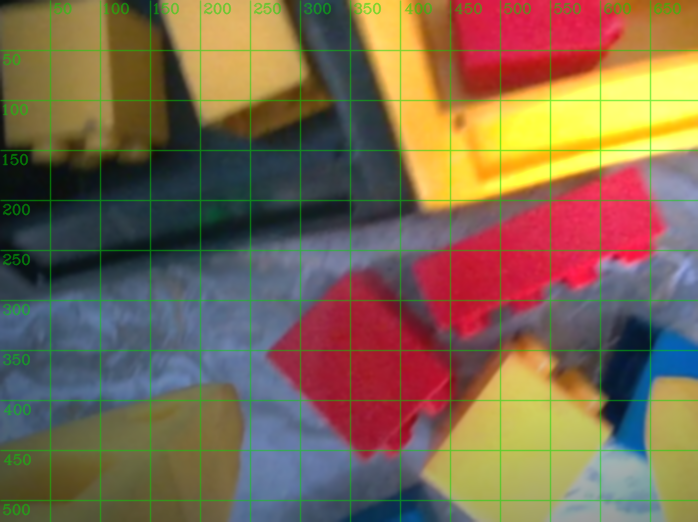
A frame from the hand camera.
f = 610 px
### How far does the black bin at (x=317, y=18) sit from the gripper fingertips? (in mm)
76 millimetres

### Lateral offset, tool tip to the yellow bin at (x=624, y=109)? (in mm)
45 millimetres right

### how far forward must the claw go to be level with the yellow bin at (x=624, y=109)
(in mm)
73 millimetres

